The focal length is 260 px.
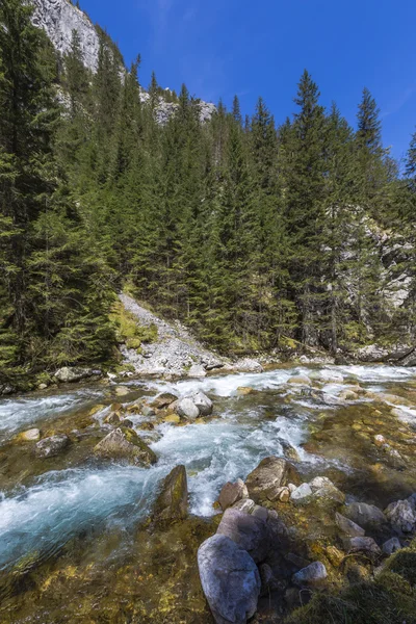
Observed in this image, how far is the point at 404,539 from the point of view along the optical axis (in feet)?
13.1

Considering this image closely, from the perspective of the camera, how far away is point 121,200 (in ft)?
88.8

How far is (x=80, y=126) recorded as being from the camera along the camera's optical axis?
44656 millimetres

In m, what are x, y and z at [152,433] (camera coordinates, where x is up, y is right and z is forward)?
(-3.68, -1.69, 7.88)

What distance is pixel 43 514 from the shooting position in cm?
486

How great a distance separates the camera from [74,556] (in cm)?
399

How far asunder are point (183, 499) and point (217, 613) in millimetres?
2025

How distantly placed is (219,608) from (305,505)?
2.49 meters

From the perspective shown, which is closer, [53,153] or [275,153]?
[53,153]

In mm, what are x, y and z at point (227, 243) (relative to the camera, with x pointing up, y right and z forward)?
(5318, 1502, 20234)

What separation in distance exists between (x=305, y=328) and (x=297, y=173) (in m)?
12.6

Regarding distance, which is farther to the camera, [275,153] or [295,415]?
[275,153]

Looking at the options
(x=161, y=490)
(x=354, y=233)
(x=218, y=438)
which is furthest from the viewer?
(x=354, y=233)

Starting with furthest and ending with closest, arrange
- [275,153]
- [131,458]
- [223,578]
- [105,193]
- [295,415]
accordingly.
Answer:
1. [275,153]
2. [105,193]
3. [295,415]
4. [131,458]
5. [223,578]

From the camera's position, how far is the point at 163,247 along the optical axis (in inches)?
966

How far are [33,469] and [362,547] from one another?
677 cm

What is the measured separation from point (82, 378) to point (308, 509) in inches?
454

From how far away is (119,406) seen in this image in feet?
31.4

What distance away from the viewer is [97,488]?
219 inches

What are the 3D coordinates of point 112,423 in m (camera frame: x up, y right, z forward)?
(-3.61, -3.08, 8.38)

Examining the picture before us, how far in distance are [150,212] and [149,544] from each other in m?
24.9

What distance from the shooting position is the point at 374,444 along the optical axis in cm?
710

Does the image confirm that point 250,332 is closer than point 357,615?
No
